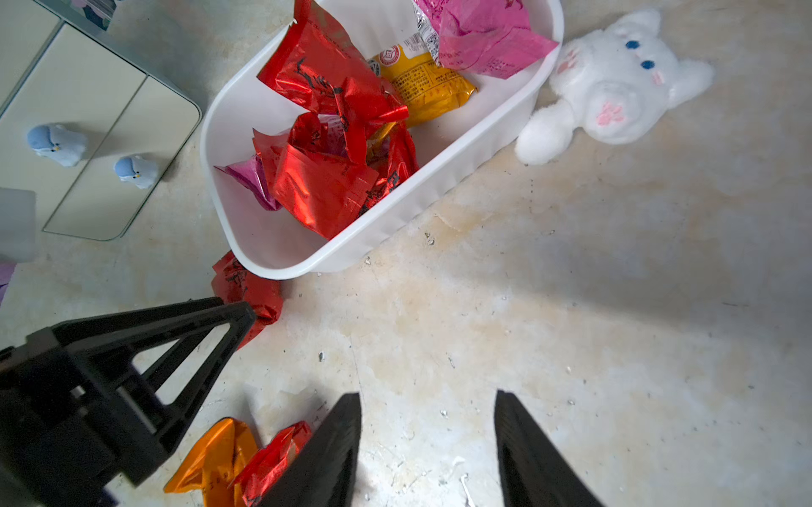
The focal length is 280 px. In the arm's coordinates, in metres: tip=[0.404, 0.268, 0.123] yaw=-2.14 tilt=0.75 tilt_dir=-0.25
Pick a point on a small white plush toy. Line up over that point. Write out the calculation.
Small white plush toy: at (618, 80)
Spot straight below the gripper: (461, 365)
Error right in the image ≈ 0.103 m
Error up in the image ≈ 0.157 m
Image right, in the arm's axes = (cos(yaw), sin(yaw)) = (cos(-2.14), sin(-2.14)) = (-0.539, -0.842)
Image up, in the arm's axes = (-sin(yaw), cos(yaw)) = (0.842, -0.539)
Move = error right · image right + error up · image up = 0.103 · (-0.539, -0.842) + 0.157 · (0.842, -0.539) = (0.077, -0.171) m
Goal = tip + move = (0.404, 0.268) + (0.077, -0.171) = (0.481, 0.097) m
Distance to move = √(0.077² + (-0.171)²) = 0.188 m
Lined up before moving (within 0.02 m)? 0.188 ≥ 0.02, so no
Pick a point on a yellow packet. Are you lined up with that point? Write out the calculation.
Yellow packet: at (432, 88)
Spot straight below the gripper: (461, 365)
Error right in the image ≈ -0.007 m
Error up in the image ≈ 0.175 m
Image right, in the arm's axes = (cos(yaw), sin(yaw)) = (cos(-2.14), sin(-2.14)) = (-0.539, -0.842)
Image up, in the arm's axes = (-sin(yaw), cos(yaw)) = (0.842, -0.539)
Move = error right · image right + error up · image up = -0.007 · (-0.539, -0.842) + 0.175 · (0.842, -0.539) = (0.151, -0.088) m
Goal = tip + move = (0.404, 0.268) + (0.151, -0.088) = (0.555, 0.180) m
Distance to move = √(0.151² + (-0.088)²) = 0.175 m
Lined up (within 0.02 m)? 0.175 ≥ 0.02, so no
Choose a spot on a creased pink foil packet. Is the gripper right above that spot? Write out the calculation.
Creased pink foil packet: at (489, 41)
Spot straight below the gripper: (461, 365)
Error right in the image ≈ 0.031 m
Error up in the image ≈ 0.156 m
Image right, in the arm's axes = (cos(yaw), sin(yaw)) = (cos(-2.14), sin(-2.14)) = (-0.539, -0.842)
Image up, in the arm's axes = (-sin(yaw), cos(yaw)) = (0.842, -0.539)
Move = error right · image right + error up · image up = 0.031 · (-0.539, -0.842) + 0.156 · (0.842, -0.539) = (0.115, -0.110) m
Goal = tip + move = (0.404, 0.268) + (0.115, -0.110) = (0.519, 0.158) m
Distance to move = √(0.115² + (-0.110)²) = 0.159 m
Lined up (within 0.02 m)? 0.159 ≥ 0.02, so no
